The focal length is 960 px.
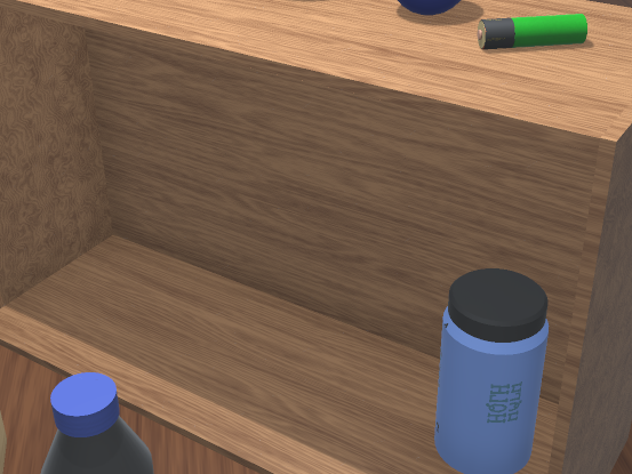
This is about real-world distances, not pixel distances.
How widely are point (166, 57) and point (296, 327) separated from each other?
22.5cm

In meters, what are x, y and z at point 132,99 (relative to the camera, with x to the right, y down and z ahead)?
(-0.145, -0.108, 0.752)

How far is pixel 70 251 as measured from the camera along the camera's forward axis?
0.805 meters

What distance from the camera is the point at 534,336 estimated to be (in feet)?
1.804

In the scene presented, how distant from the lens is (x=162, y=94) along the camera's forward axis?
2.394ft

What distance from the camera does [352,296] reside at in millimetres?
718

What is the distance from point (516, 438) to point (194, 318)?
27.4cm

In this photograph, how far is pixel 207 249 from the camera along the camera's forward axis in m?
0.785

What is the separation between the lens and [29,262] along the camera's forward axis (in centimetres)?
76.7

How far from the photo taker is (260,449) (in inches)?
24.57

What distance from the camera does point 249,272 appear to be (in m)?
0.769

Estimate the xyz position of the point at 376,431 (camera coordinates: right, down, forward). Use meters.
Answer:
(0.040, 0.128, 0.638)

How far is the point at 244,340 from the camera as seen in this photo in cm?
71.8

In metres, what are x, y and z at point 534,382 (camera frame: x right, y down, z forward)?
(0.127, 0.084, 0.564)
